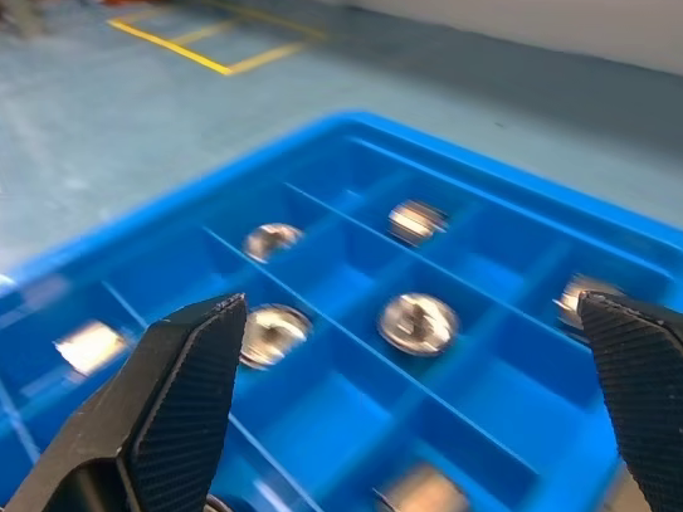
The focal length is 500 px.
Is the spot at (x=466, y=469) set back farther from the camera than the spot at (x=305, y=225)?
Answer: no
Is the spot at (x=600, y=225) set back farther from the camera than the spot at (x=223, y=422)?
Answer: yes
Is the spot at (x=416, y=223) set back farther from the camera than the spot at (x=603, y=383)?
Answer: yes
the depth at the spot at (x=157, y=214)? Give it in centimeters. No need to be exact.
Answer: It's about 26 centimetres away.
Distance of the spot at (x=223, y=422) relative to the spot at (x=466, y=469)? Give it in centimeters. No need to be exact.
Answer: It comes to 14 centimetres.
